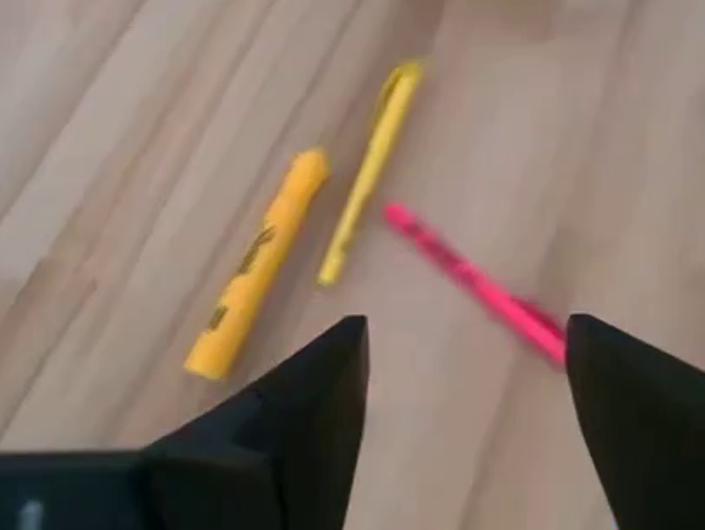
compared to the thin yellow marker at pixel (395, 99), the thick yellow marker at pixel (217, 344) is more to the left in this shot.
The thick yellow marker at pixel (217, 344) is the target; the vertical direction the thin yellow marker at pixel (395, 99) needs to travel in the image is down.
